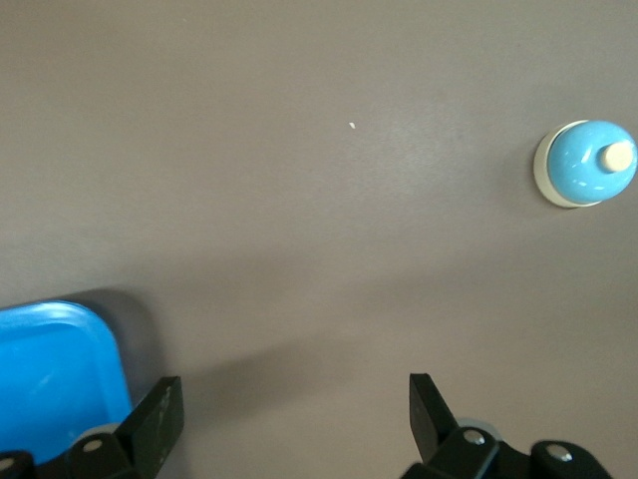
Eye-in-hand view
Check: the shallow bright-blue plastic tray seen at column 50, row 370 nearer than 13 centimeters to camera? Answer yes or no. No
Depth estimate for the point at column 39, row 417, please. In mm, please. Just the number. 267
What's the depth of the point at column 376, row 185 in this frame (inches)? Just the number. 11.3
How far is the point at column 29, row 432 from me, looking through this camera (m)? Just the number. 0.266
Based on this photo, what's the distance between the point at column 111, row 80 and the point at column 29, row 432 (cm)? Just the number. 25.1
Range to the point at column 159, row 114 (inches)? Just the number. 10.6
